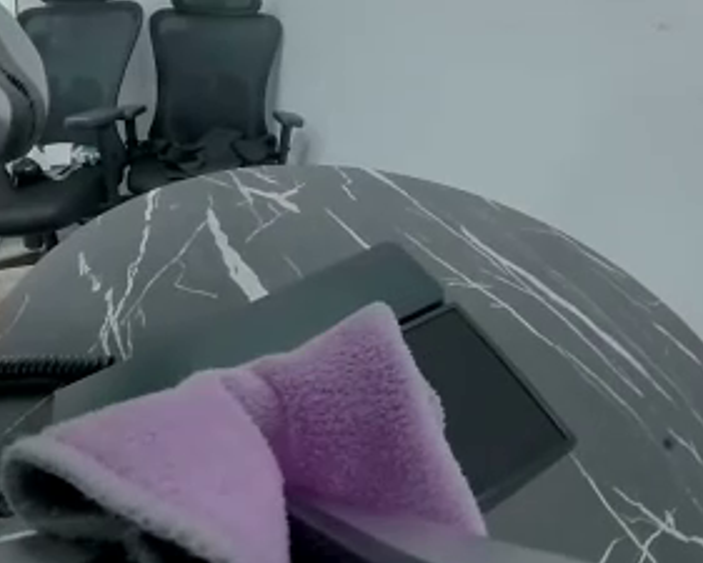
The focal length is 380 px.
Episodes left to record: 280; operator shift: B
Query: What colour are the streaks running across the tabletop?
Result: White
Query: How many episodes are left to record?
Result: 280 episodes
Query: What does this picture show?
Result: A fuzzy purple cloth lies over a dark flat object with a screen-like panel on a round, marble-patterned table, with office chairs behind it.
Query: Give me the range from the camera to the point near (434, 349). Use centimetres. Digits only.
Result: 14.4
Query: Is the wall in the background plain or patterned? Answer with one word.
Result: Plain
